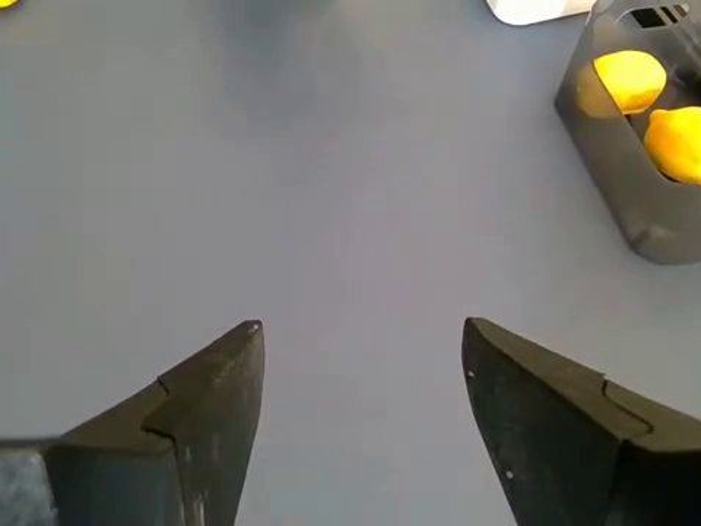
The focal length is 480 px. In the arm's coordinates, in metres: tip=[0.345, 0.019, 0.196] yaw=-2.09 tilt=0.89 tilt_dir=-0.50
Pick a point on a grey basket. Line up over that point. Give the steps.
Grey basket: at (688, 224)
Going straight down, the gripper lands at: (344, 466)
Offset right in the image: about 0.224 m
Offset up in the image: about 0.136 m
Image right, in the arm's axes = (cos(yaw), sin(yaw)) = (cos(-2.09), sin(-2.09)) = (-0.496, -0.868)
Image up, in the arm's axes = (-sin(yaw), cos(yaw)) = (0.868, -0.496)
Move = offset right * image right + offset up * image up = 0.224 * (-0.496, -0.868) + 0.136 * (0.868, -0.496) = (0.007, -0.262) m
Target = tip + move = (0.345, 0.019) + (0.007, -0.262) = (0.352, -0.243) m
Length of the move = sqrt(0.007^2 + (-0.262)^2) = 0.262 m
Lined up already (within 0.02 m)? 0.262 >= 0.02, so no
